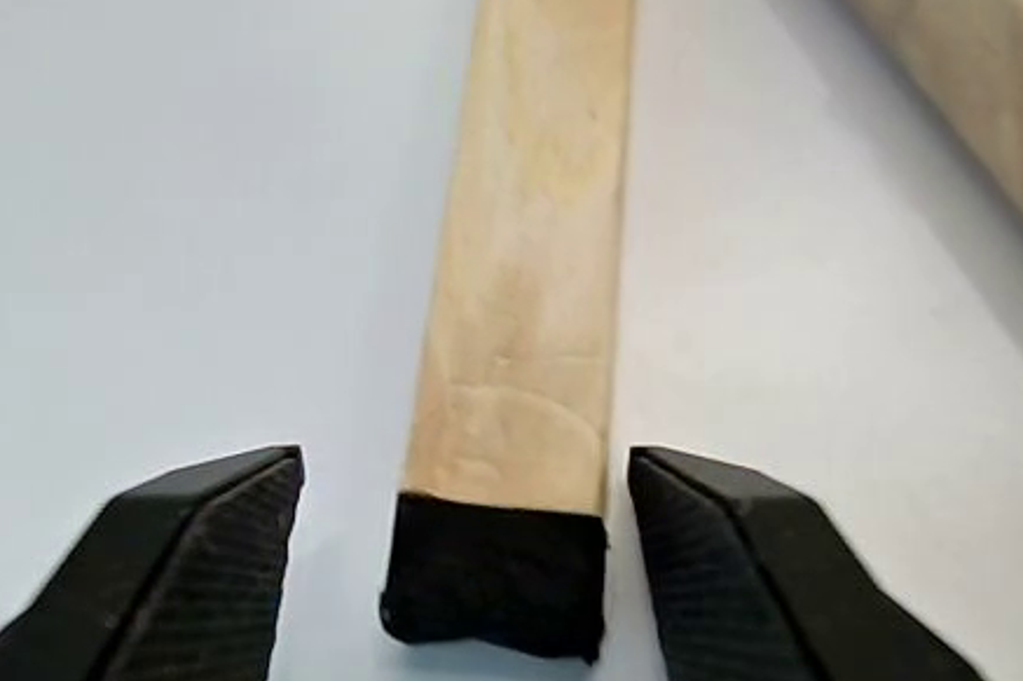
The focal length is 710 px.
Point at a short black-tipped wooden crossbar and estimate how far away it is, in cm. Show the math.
Position in the image: (525, 274)
Edges: (441, 242), (619, 252)
Apparent size = sqrt((619 - 441)^2 + (252 - 242)^2) = 178 px
Physical size ≈ 2.7 cm
Depth = focal length * physical size / apparent size = 710 * 2.7 / 178 = 10.8 cm
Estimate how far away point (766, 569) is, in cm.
6.4
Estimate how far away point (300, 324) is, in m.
0.127
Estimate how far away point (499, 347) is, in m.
0.100
